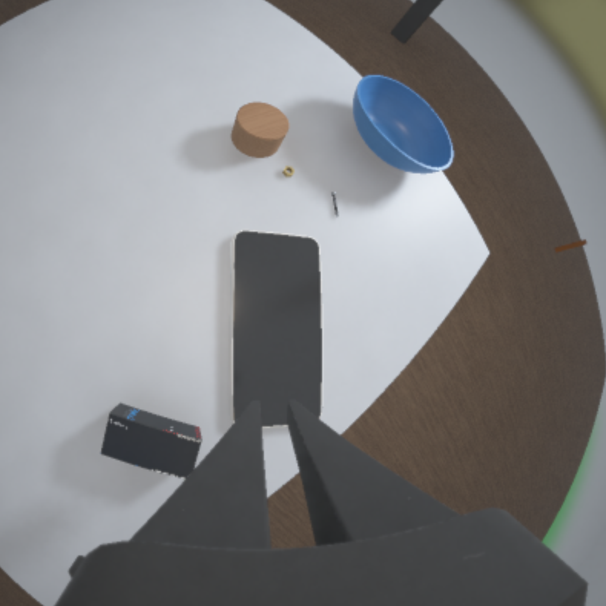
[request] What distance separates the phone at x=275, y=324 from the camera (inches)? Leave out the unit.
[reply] 9.0
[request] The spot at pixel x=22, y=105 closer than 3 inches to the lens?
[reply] nope
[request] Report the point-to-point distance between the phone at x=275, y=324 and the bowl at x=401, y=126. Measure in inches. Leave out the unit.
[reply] 12.1
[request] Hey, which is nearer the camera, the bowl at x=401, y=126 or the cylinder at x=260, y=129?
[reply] cylinder
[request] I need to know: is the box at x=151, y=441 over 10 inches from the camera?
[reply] nope
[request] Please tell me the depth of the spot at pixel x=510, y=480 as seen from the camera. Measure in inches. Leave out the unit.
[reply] 62.9
